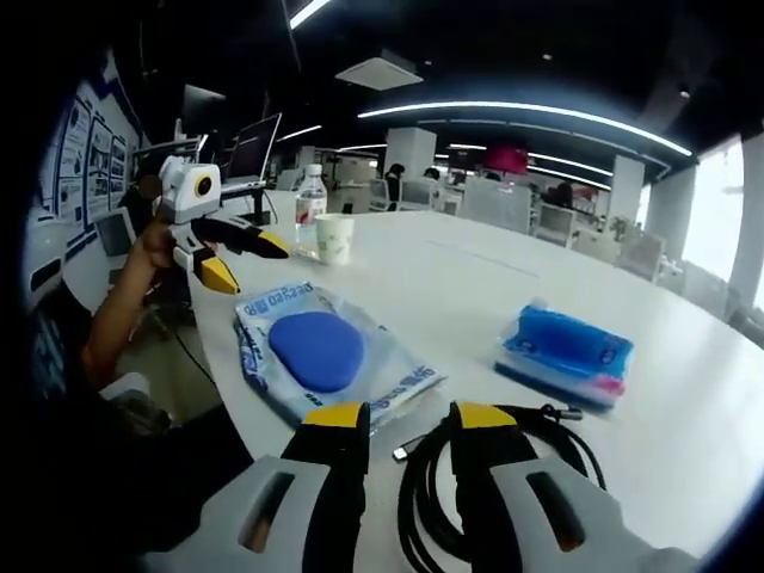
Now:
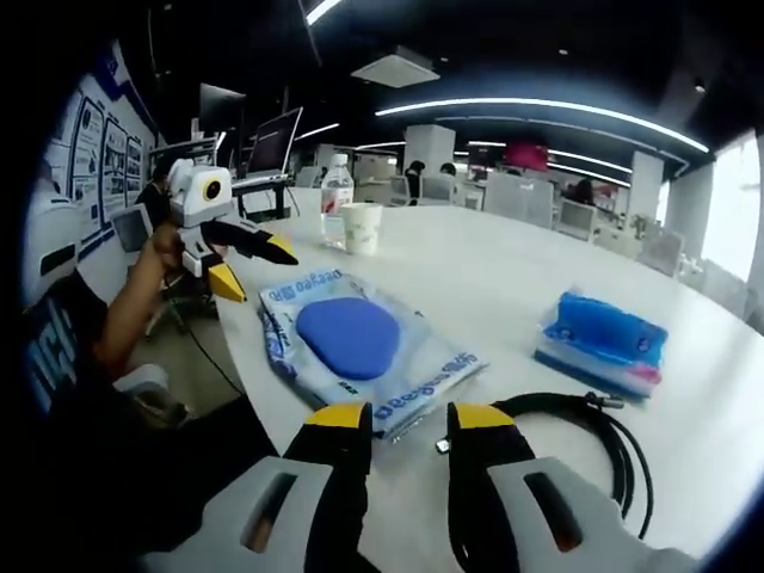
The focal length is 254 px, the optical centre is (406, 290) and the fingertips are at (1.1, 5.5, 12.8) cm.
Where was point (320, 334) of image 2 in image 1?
[290, 348]
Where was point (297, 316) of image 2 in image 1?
[270, 330]
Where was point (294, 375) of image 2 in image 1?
[265, 388]
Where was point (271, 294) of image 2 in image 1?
[246, 308]
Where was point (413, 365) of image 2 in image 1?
[375, 379]
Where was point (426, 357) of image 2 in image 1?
[387, 371]
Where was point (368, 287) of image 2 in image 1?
[336, 300]
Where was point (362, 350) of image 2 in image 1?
[328, 363]
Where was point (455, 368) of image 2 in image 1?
[412, 382]
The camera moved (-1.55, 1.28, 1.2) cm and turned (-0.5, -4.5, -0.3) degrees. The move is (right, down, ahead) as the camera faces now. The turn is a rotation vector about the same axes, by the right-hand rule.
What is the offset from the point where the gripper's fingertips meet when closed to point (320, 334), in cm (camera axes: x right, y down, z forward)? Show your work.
Match in image 1: (290, 348)
Lens distortion: small
Without the rotation = (290, 348) rotated by (0.5, 4.5, 0.3) degrees = (313, 343)
Disparity in y = 343 - 334 = 9 px, too small to triangulate
Depth by eye ≈ 20.1 cm
Right of the camera ≈ -7.2 cm
Down from the camera ≈ 3.7 cm
Offset = (right, down, depth) - fingertips = (-7.2, 3.7, 20.1) - (1.1, 5.5, 12.8) = (-8.3, -1.8, 7.3) cm
If I closed now, would that point be between the fingertips? no
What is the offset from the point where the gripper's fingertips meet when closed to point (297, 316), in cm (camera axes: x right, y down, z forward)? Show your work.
Match in image 1: (270, 330)
Lens distortion: too large to triangulate
Depth by eye ≈ 22.3 cm
Right of the camera ≈ -10.3 cm
Down from the camera ≈ 2.5 cm
Offset = (right, down, depth) - fingertips = (-10.3, 2.5, 22.3) - (1.1, 5.5, 12.8) = (-11.4, -3.0, 9.5) cm
If I closed now, would that point be between the fingertips? no
